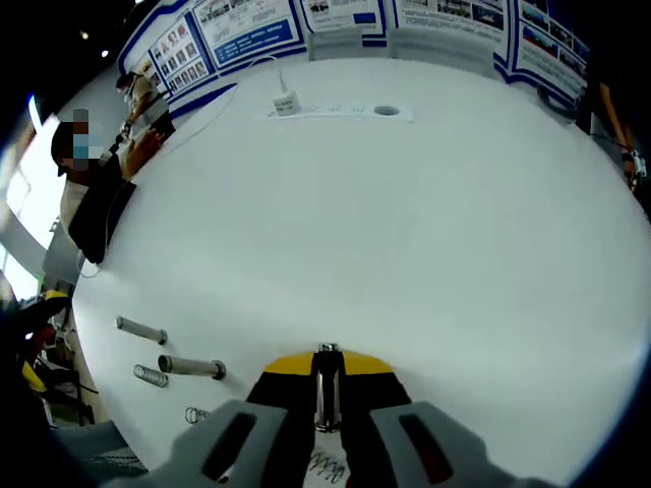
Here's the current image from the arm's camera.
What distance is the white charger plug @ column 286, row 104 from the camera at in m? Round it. 0.29
